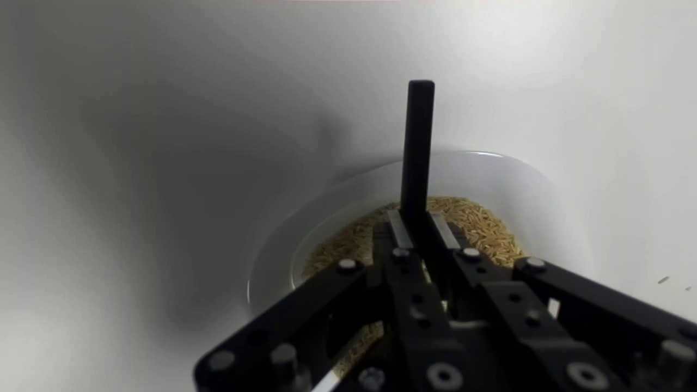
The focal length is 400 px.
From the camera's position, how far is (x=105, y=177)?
265 millimetres

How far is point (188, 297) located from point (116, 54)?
0.564 feet

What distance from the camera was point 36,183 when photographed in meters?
0.267

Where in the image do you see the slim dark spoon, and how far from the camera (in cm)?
(419, 144), 15.5 cm

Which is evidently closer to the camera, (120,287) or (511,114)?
(511,114)

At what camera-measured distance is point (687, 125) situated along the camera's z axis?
0.824 ft

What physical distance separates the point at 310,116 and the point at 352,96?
2.9 cm

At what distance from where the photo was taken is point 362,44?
0.237m

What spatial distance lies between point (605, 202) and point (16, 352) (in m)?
0.454

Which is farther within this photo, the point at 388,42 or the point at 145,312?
the point at 145,312

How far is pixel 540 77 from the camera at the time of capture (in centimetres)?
24.2

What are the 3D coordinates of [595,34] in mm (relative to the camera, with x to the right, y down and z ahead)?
(146, -96, 234)

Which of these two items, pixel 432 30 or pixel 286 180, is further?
pixel 286 180

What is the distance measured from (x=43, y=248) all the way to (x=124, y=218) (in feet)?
0.217

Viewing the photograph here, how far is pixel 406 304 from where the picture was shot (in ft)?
0.319

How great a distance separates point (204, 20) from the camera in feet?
0.765

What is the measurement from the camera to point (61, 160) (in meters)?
0.262

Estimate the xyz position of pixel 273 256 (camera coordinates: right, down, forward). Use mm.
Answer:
(-52, 41, 271)
